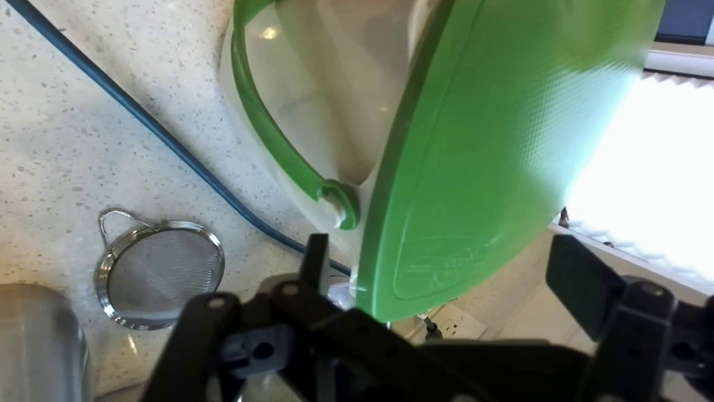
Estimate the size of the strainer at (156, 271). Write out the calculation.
True size ≈ 9.1 cm
Edge pixels: (146, 329), (165, 221)
Apparent size = sqrt((165 - 146)^2 + (329 - 221)^2) = 110 px
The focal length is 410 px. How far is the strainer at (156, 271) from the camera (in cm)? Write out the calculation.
Depth = focal length * true size / apparent size = 410 * 9.1 / 110 = 33.9 cm
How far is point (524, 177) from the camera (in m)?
0.223
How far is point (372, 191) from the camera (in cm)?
16.8
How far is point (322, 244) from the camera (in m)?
0.144
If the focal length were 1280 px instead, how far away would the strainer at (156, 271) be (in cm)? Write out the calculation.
Depth = focal length * true size / apparent size = 1280 * 9.1 / 110 = 105.9 cm
